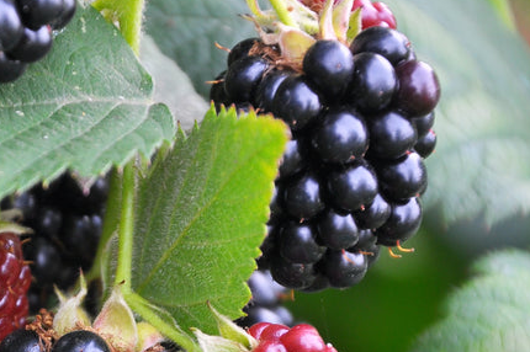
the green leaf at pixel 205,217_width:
0.013m
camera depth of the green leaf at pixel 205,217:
0.145m
